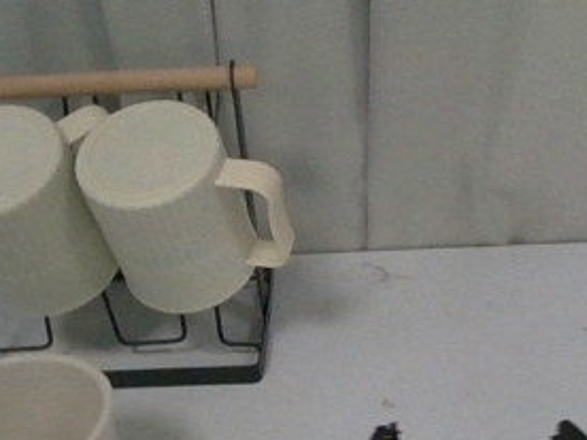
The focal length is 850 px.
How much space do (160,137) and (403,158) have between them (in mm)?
205

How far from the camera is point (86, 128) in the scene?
0.46 m

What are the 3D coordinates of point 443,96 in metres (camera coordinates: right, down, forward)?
(0.099, -0.081, 0.557)

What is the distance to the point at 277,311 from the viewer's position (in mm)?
582

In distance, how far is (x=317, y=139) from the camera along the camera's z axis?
0.58 metres

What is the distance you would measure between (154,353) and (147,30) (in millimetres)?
202

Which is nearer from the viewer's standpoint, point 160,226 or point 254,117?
point 160,226

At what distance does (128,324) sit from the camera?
57.0cm

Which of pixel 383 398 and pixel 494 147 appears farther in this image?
pixel 494 147

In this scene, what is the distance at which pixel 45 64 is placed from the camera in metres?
0.56

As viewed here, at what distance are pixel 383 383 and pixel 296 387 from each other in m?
0.05

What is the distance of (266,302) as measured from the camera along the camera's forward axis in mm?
573

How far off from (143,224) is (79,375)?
80 millimetres

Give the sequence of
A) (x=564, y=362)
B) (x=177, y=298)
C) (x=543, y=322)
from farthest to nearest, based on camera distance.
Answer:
(x=543, y=322) → (x=564, y=362) → (x=177, y=298)

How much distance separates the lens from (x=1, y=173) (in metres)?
0.43

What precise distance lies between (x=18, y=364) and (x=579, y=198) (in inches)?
15.82

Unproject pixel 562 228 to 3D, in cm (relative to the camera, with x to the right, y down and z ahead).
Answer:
(20.3, 0.7, 62.4)

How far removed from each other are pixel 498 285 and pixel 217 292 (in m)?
0.22

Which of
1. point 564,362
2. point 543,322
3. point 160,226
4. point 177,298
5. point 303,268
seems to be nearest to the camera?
point 160,226

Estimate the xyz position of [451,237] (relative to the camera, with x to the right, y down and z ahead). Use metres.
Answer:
(0.120, 0.013, 0.631)

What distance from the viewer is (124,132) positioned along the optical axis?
44.4cm

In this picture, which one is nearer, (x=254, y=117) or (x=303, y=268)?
(x=254, y=117)

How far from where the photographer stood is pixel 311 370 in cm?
52.3
